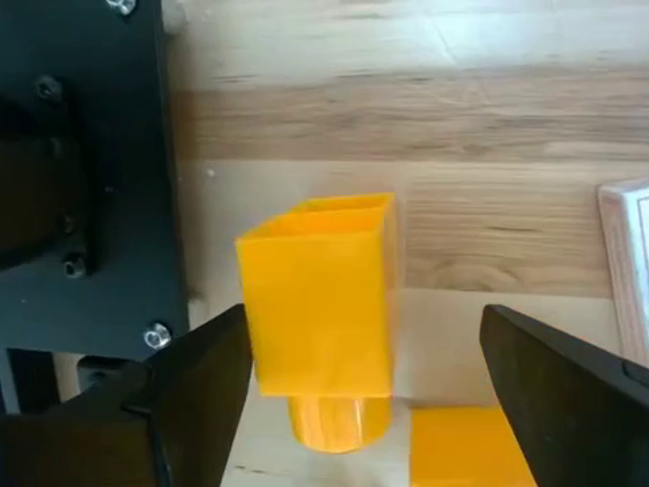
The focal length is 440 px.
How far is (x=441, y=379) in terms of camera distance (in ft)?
0.518

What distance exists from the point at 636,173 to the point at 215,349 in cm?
13.0

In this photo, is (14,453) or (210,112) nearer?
(14,453)

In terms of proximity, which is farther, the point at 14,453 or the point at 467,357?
the point at 467,357

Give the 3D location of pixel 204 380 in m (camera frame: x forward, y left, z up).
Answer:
(0.074, 0.020, -0.023)

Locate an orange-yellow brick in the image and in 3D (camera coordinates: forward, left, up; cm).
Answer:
(318,305), at (9.2, 0.1, -1.3)

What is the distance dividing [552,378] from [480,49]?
0.099 meters

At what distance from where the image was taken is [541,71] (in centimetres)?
12.8

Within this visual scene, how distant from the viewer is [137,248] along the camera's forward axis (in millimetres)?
144

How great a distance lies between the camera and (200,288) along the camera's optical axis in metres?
0.170

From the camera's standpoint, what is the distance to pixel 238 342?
91 millimetres

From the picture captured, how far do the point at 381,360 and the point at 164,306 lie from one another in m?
0.086

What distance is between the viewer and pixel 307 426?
0.345 feet

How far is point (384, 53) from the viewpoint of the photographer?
137 mm

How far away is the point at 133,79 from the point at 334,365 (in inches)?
4.02

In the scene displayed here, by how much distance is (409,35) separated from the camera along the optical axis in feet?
0.440

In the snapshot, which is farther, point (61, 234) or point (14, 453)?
point (61, 234)

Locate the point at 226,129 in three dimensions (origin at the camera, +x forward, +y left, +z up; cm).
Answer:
(15.4, 3.4, 4.0)
